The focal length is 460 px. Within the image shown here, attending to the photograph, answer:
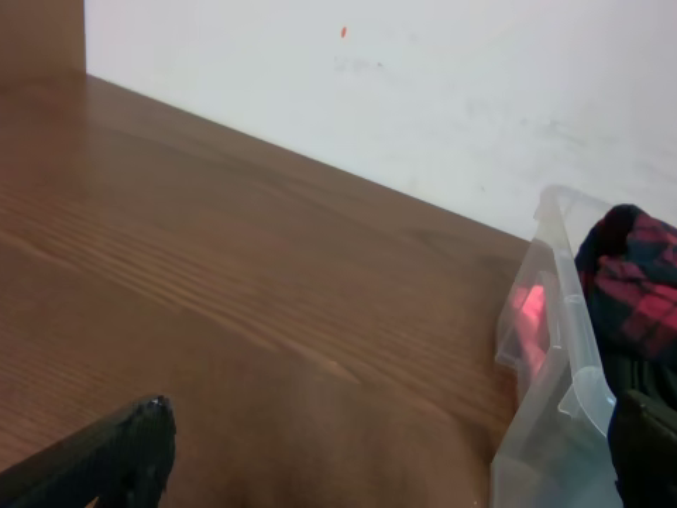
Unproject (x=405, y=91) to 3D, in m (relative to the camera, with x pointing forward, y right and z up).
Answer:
(0.577, 0.086, 0.207)

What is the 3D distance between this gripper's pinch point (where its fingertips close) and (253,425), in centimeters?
21.1

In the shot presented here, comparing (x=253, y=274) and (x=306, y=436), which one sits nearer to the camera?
(x=306, y=436)

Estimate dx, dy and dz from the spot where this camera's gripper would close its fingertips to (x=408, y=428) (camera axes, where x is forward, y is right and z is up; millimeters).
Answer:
(214, 39, -85)

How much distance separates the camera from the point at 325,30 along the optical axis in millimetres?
576

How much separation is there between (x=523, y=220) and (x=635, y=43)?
240mm

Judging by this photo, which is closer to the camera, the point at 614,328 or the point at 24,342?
the point at 614,328

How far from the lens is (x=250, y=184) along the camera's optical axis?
21.27 inches

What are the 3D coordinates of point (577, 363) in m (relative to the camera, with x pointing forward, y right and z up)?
(0.186, 0.102, -0.047)

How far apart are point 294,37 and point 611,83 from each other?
39.0 cm

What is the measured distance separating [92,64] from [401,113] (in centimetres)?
45.3

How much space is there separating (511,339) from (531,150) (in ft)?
0.952

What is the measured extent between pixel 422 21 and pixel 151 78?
38.8cm

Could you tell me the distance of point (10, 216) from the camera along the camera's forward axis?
1.291 feet

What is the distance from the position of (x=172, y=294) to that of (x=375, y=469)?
19.9cm

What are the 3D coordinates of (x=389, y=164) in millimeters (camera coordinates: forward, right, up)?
(624, 71, 122)

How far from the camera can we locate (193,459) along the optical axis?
259 mm

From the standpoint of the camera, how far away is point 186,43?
2.089 ft

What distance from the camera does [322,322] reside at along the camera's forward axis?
14.78 inches

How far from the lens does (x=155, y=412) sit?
96mm

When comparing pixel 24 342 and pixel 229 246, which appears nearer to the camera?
pixel 24 342

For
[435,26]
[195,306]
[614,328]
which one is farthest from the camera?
[435,26]

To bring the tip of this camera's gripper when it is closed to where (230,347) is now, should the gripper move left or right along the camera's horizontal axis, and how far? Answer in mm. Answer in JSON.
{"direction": "left", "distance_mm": 84}

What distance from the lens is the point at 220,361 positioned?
32.0cm

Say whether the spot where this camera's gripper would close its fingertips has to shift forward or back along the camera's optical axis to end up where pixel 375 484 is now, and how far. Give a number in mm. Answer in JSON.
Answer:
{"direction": "forward", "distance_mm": 174}

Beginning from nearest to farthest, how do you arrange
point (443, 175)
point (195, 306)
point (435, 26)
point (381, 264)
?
point (195, 306) → point (381, 264) → point (435, 26) → point (443, 175)

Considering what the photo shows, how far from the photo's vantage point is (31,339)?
0.301 metres
